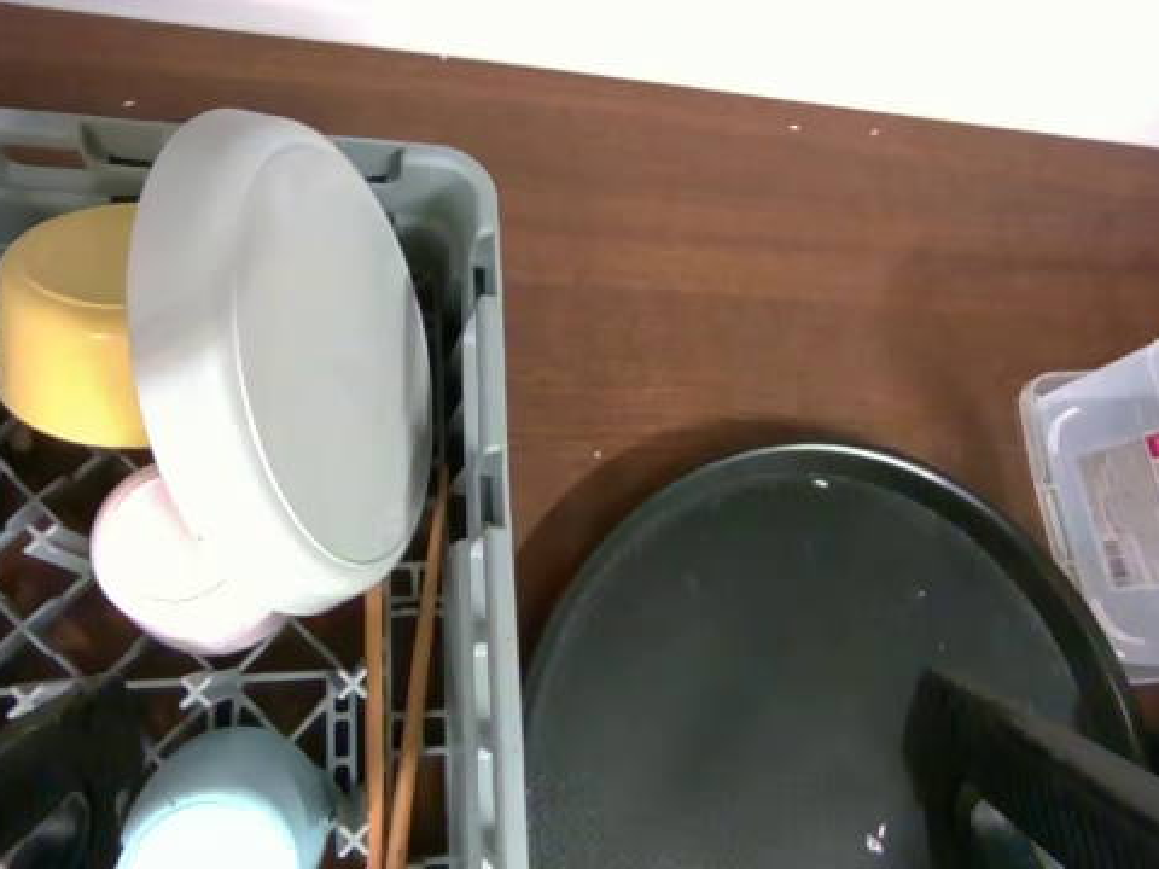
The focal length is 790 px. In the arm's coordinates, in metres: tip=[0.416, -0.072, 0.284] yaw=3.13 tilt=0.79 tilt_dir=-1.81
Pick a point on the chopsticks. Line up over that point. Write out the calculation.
Chopsticks: pixel (414, 703)
Spot straight below the gripper: (390, 689)
Gap right in the image: about 0.011 m
Gap up in the image: about -0.006 m
Image right, in the arm's axes = (cos(yaw), sin(yaw)) = (cos(3.13), sin(3.13)) = (-1.000, 0.012)
Image up, in the arm's axes = (-sin(yaw), cos(yaw)) = (-0.012, -1.000)
Move = gap right * image right + gap up * image up = 0.011 * (-1.000, 0.012) + (-0.006) * (-0.012, -1.000) = (-0.011, 0.006) m
Target = tip + move = (0.416, -0.072) + (-0.011, 0.006) = (0.405, -0.066) m
Length of the move = sqrt((-0.011)^2 + 0.006^2) = 0.013 m
Lined up already (within 0.02 m)? 0.013 < 0.02, so yes
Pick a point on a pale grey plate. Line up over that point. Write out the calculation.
Pale grey plate: pixel (288, 363)
Spot straight below the gripper: (390, 689)
Gap right in the image: about -0.044 m
Gap up in the image: about 0.096 m
Image right, in the arm's axes = (cos(yaw), sin(yaw)) = (cos(3.13), sin(3.13)) = (-1.000, 0.012)
Image up, in the arm's axes = (-sin(yaw), cos(yaw)) = (-0.012, -1.000)
Move = gap right * image right + gap up * image up = -0.044 * (-1.000, 0.012) + 0.096 * (-0.012, -1.000) = (0.043, -0.097) m
Target = tip + move = (0.416, -0.072) + (0.043, -0.097) = (0.459, -0.169) m
Length of the move = sqrt(0.043^2 + (-0.097)^2) = 0.106 m
Lined up already (within 0.02 m)? 0.106 >= 0.02, so no
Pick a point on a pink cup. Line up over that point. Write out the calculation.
Pink cup: pixel (153, 580)
Spot straight below the gripper: (390, 689)
Gap right in the image: about -0.084 m
Gap up in the image: about 0.034 m
Image right, in the arm's axes = (cos(yaw), sin(yaw)) = (cos(3.13), sin(3.13)) = (-1.000, 0.012)
Image up, in the arm's axes = (-sin(yaw), cos(yaw)) = (-0.012, -1.000)
Move = gap right * image right + gap up * image up = -0.084 * (-1.000, 0.012) + 0.034 * (-0.012, -1.000) = (0.084, -0.035) m
Target = tip + move = (0.416, -0.072) + (0.084, -0.035) = (0.500, -0.107) m
Length of the move = sqrt(0.084^2 + (-0.035)^2) = 0.091 m
Lined up already (within 0.02 m)? 0.091 >= 0.02, so no
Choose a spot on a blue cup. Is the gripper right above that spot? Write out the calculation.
Blue cup: pixel (225, 809)
Spot straight below the gripper: (390, 689)
Gap right in the image: about -0.055 m
Gap up in the image: about -0.037 m
Image right, in the arm's axes = (cos(yaw), sin(yaw)) = (cos(3.13), sin(3.13)) = (-1.000, 0.012)
Image up, in the arm's axes = (-sin(yaw), cos(yaw)) = (-0.012, -1.000)
Move = gap right * image right + gap up * image up = -0.055 * (-1.000, 0.012) + (-0.037) * (-0.012, -1.000) = (0.055, 0.036) m
Target = tip + move = (0.416, -0.072) + (0.055, 0.036) = (0.471, -0.036) m
Length of the move = sqrt(0.055^2 + 0.036^2) = 0.066 m
Lined up (within 0.02 m)? 0.066 >= 0.02, so no
